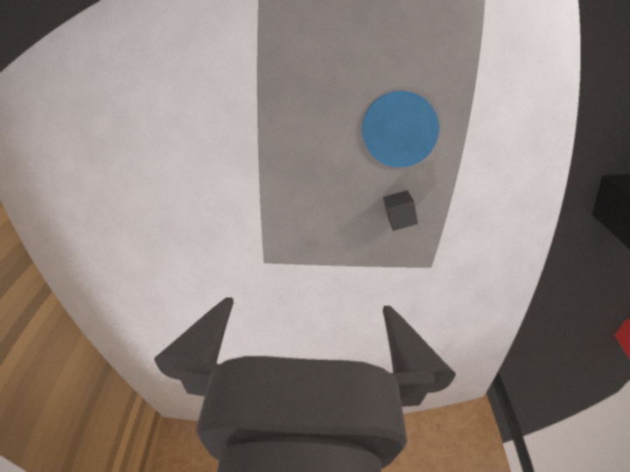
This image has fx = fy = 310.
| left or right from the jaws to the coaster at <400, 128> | right |
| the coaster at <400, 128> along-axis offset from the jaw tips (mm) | 246 |
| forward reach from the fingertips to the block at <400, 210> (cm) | 21.8 |
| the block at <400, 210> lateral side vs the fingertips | right |
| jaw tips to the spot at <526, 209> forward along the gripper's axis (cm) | 25.7 |
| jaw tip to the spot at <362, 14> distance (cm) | 30.6 |
